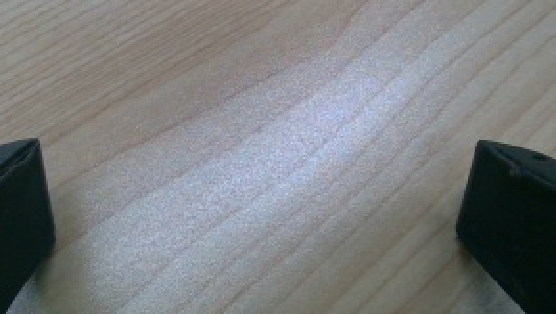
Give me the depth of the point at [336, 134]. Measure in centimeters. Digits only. 11
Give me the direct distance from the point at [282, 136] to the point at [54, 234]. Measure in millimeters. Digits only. 59
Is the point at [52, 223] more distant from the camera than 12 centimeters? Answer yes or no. no
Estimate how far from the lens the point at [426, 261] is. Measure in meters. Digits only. 0.10
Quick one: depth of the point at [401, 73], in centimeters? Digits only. 12
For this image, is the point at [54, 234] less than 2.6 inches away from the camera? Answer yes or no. no
